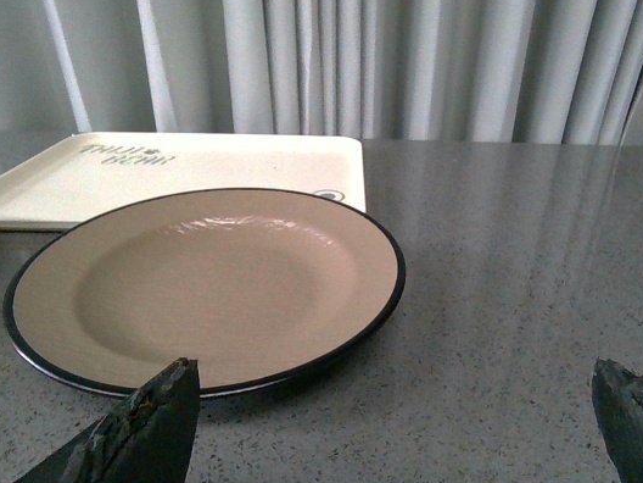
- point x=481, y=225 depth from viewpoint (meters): 0.456
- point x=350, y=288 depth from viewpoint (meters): 0.295
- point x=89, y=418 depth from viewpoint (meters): 0.252
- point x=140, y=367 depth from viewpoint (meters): 0.228
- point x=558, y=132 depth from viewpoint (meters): 0.699
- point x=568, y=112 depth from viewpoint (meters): 0.686
